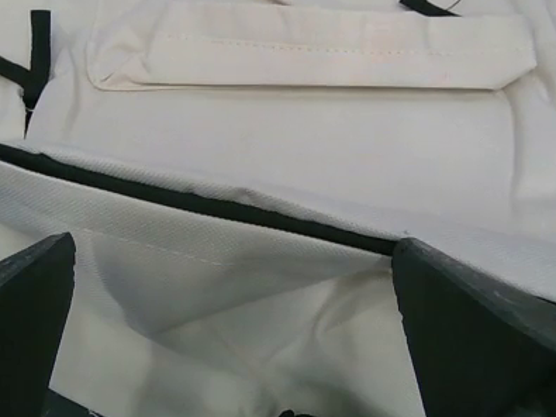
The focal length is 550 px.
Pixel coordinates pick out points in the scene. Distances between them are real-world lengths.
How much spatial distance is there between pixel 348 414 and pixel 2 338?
12.8 centimetres

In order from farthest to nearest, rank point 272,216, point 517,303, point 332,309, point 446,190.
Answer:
1. point 446,190
2. point 332,309
3. point 272,216
4. point 517,303

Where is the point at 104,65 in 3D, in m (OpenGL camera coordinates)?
(-0.093, 0.077, -0.285)

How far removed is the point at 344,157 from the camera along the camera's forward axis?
0.264m

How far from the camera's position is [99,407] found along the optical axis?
0.209 m

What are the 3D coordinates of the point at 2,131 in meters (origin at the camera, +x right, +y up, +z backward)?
(-0.137, 0.038, -0.260)

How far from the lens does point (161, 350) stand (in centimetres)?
20.8

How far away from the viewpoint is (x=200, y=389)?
20.5cm

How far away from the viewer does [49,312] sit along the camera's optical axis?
0.425 ft

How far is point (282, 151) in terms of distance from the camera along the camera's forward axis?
26.6 cm

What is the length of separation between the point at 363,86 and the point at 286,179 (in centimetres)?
6.8

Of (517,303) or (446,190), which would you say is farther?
(446,190)

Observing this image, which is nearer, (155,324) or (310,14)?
(155,324)

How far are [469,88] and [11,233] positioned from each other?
226 mm

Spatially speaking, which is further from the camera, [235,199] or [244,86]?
[244,86]

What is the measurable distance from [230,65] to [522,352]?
0.222 metres

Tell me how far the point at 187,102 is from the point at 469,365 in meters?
0.209

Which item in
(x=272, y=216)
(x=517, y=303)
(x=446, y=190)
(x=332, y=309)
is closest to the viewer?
(x=517, y=303)

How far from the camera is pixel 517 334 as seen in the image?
88 millimetres

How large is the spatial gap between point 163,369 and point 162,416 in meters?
0.017

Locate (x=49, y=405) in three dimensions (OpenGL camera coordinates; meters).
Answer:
(-0.090, -0.078, -0.214)

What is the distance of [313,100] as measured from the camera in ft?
0.915

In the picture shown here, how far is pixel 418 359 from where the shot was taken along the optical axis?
0.135m
